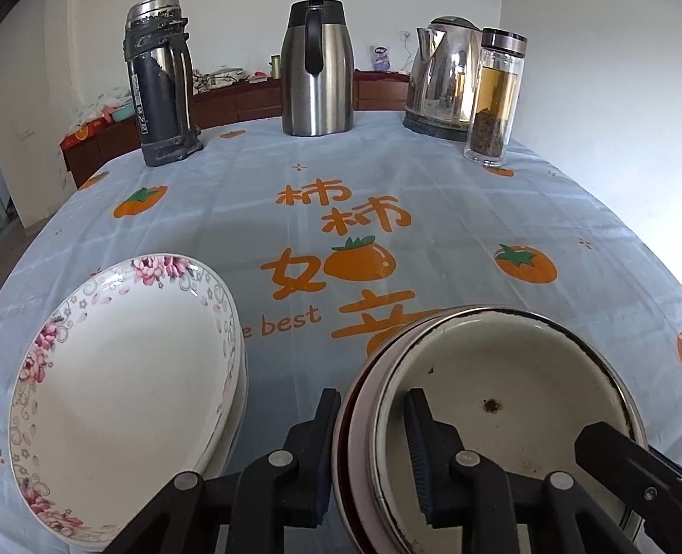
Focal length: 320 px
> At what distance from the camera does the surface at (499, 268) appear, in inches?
approx. 9.4 inches
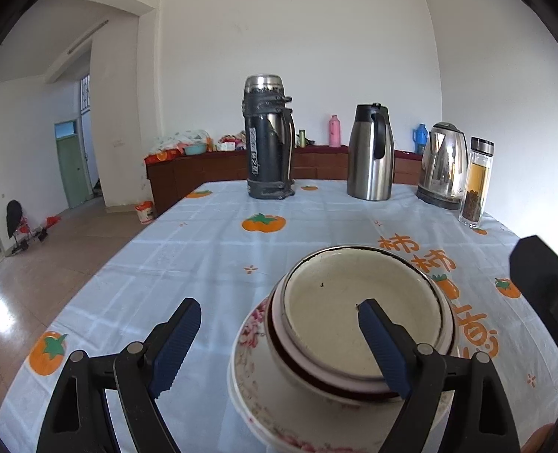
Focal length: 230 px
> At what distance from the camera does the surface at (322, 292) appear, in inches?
approx. 6.8 inches
